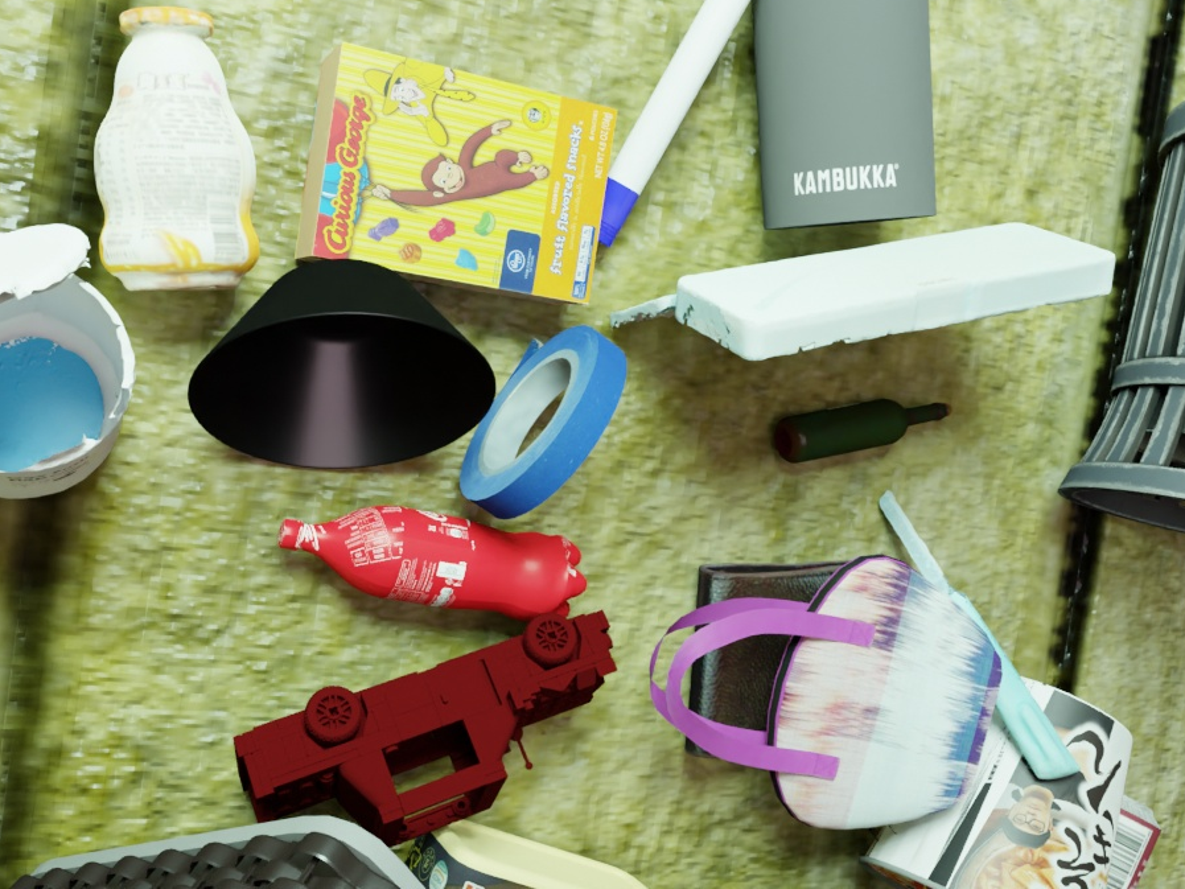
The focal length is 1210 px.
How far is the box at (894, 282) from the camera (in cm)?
56.4
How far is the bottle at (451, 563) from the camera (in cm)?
54.9
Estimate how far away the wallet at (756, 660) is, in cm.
63.6
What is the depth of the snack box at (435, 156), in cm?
53.9
